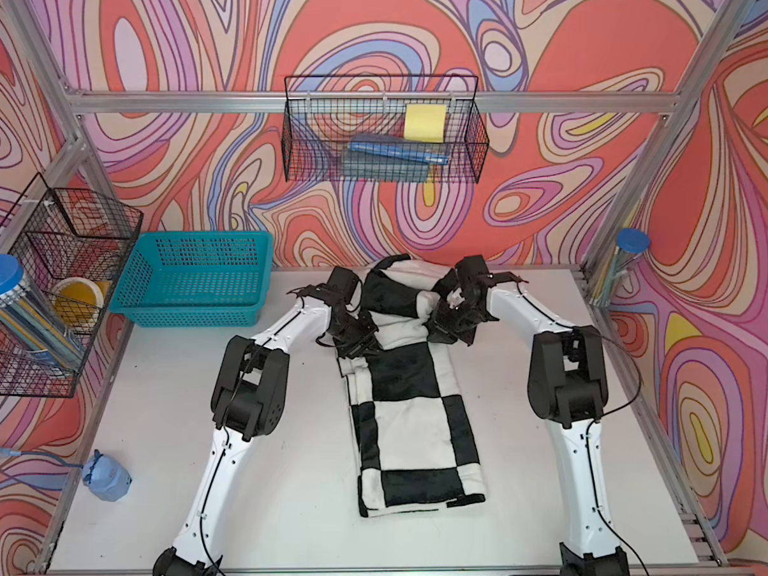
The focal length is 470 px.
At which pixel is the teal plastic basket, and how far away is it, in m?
(180, 279), 1.209 m
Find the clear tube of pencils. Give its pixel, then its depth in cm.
(631, 243), 105.4 cm
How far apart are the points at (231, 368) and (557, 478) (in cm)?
51.2
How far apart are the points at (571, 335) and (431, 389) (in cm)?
36.0
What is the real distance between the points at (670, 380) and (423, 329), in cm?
51.3
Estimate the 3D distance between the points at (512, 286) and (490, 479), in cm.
36.0
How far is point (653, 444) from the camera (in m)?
0.939
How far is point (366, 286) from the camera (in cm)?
112.7
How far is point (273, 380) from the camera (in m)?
0.650
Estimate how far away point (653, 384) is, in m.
1.023
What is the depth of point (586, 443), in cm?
65.7
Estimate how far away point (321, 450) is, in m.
0.913
